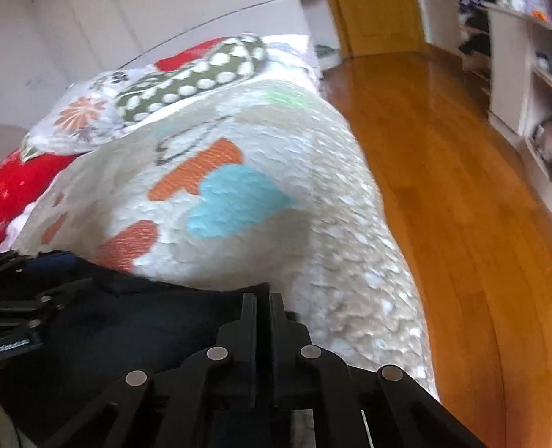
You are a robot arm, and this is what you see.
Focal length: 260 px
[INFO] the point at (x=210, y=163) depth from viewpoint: 10.7 inches.
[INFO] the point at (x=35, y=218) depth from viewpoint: 17.9 inches.
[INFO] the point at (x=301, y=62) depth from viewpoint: 29.2 inches.
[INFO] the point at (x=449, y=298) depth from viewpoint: 23.3 inches.
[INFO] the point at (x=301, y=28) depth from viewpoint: 61.1 inches.
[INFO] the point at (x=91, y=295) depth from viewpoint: 7.0 inches.
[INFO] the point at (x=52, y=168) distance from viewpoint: 24.5 inches.
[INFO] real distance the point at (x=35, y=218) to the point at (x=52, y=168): 10.8 inches.
